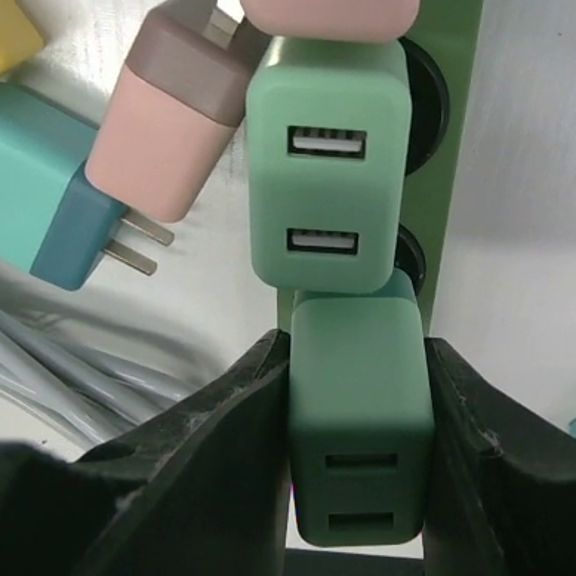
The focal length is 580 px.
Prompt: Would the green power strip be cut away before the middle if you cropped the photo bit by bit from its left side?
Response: no

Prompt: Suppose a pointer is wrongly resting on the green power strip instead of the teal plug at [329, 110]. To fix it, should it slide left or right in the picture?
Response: left

